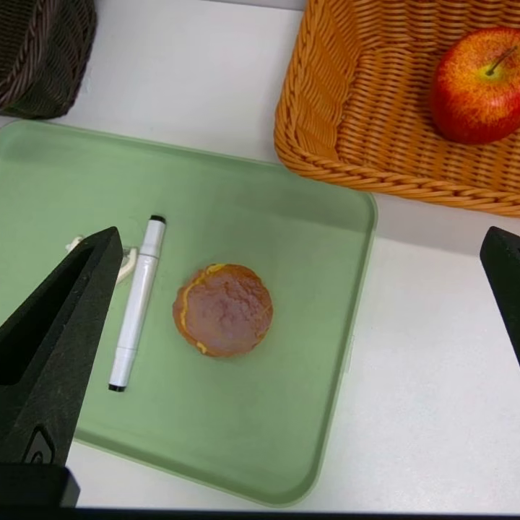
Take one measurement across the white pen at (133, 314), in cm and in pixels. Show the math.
True size ≈ 15.3 cm
Opposite edges: (116, 390), (157, 215)
Apparent size = √((157 - 116)² + (390 - 215)²) = 180 px
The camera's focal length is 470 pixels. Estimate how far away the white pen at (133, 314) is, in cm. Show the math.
Depth = focal length · true size / apparent size = 470 · 15.3 / 180 = 40.0 cm
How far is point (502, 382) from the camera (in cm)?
35.8
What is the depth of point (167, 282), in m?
0.415
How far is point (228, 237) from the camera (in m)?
0.416
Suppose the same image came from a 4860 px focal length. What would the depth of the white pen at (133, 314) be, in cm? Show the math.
Depth = focal length · true size / apparent size = 4860 · 15.3 / 180 = 413.1 cm
